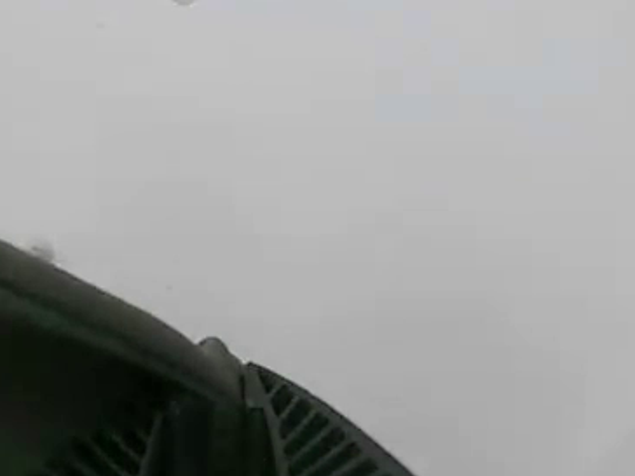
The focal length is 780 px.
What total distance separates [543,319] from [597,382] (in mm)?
91

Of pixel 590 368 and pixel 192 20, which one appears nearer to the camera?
pixel 192 20

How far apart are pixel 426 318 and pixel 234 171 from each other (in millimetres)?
207

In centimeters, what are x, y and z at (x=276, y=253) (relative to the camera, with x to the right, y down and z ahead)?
(-3.3, 1.2, 62.4)

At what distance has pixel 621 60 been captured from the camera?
1.913 feet

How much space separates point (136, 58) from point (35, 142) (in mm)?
97

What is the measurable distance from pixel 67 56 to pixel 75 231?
0.13 meters

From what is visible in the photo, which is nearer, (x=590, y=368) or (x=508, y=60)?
(x=508, y=60)

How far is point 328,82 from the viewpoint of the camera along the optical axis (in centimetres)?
57.2

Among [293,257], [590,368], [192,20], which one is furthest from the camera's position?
[590,368]

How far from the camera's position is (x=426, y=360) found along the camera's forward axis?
2.245ft

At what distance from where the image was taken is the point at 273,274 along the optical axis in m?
0.63

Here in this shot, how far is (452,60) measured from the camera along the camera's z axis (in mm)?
575

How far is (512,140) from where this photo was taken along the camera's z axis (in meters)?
0.60

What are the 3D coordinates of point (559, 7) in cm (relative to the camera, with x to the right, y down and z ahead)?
(17.0, -16.2, 56.4)

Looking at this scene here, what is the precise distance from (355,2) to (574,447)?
0.46 m

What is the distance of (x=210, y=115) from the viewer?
0.57m

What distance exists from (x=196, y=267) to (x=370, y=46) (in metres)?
0.22

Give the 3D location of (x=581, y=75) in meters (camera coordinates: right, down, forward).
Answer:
(0.192, -0.118, 0.585)

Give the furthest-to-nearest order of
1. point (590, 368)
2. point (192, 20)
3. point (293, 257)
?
point (590, 368)
point (293, 257)
point (192, 20)

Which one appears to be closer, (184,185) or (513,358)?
(184,185)

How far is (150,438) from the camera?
10.9 cm

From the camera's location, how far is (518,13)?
1.851ft
